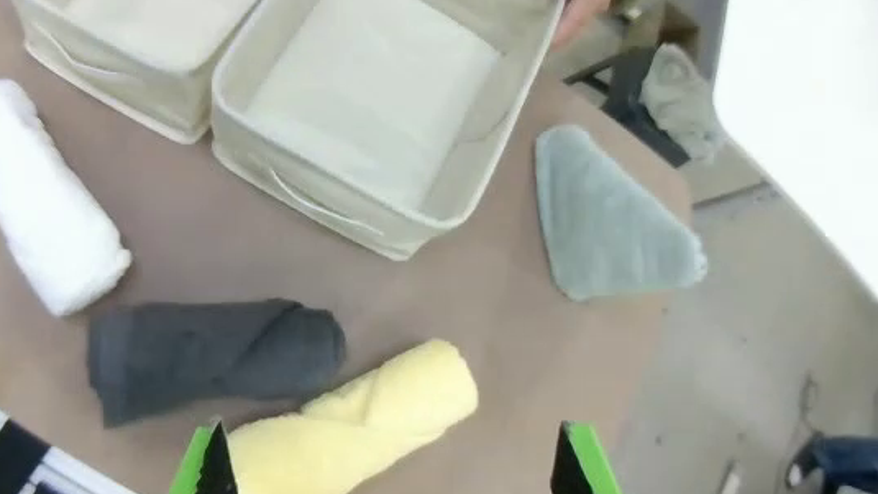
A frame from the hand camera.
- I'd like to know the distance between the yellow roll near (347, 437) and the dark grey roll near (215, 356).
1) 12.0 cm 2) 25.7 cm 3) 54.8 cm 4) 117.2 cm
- 1) 12.0 cm
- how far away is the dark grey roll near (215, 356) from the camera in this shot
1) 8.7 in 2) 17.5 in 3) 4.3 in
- 2) 17.5 in
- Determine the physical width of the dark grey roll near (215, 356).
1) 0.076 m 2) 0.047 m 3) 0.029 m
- 1) 0.076 m
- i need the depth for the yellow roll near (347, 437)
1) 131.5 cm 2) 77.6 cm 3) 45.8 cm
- 3) 45.8 cm
